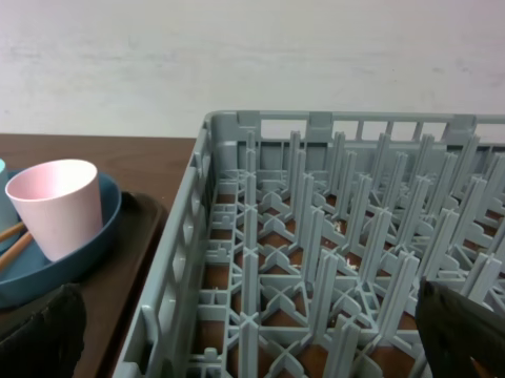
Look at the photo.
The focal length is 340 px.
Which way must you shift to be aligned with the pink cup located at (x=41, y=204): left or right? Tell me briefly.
From what I can see, left.
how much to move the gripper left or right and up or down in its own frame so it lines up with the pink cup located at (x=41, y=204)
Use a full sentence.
It's 16.8 centimeters to the left and 5.8 centimeters down in the gripper's frame.
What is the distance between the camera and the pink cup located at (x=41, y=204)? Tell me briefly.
Somewhere near 28.1 centimeters.
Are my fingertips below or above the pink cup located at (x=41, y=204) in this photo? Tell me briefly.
The fingertips appear below the pink cup located at (x=41, y=204) in the photo.
